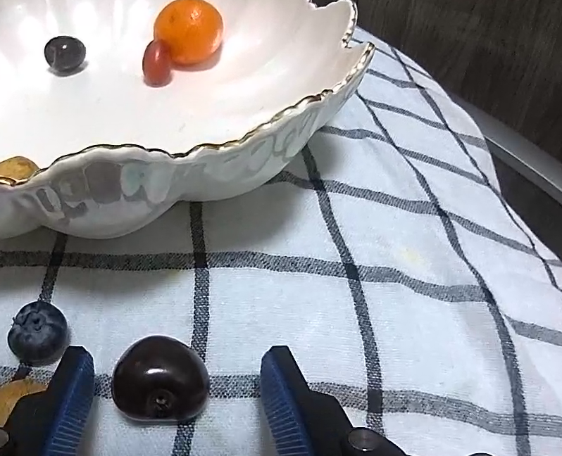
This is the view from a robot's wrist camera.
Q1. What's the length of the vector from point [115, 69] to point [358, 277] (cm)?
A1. 20.6

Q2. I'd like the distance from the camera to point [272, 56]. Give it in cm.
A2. 25.6

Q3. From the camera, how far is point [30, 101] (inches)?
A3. 8.9

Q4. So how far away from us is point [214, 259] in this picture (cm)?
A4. 17.0

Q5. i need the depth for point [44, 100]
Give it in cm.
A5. 22.7

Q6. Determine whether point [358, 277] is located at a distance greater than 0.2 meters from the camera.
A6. No

